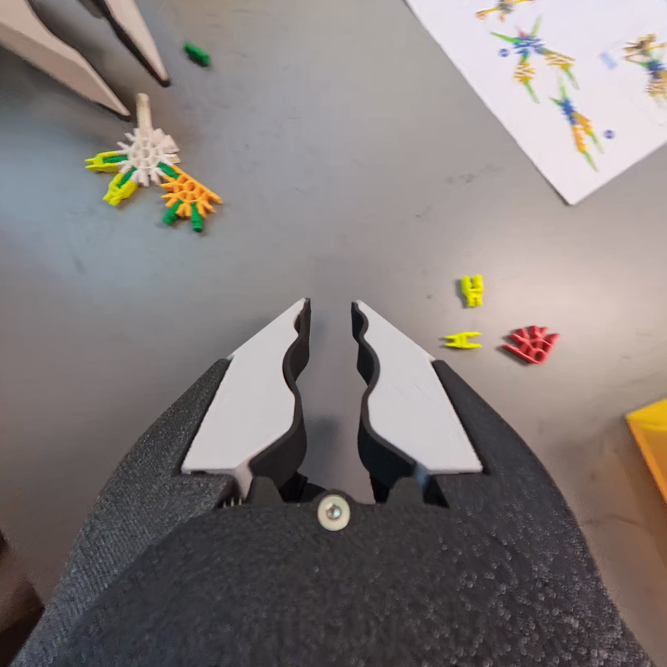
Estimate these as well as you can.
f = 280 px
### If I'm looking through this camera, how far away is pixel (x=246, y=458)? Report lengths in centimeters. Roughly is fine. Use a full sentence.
From the lens, pixel (x=246, y=458) is about 6 centimeters away.

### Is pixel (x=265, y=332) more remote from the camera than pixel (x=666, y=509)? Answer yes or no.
no

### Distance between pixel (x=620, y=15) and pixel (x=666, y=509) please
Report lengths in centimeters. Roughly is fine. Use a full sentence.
The 3D distance between pixel (x=620, y=15) and pixel (x=666, y=509) comes to 33 centimeters.

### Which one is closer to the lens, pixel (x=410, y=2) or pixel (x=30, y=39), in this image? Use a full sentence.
Looking at pixel (x=410, y=2) and pixel (x=30, y=39), what sits nearer the lens is pixel (x=30, y=39).

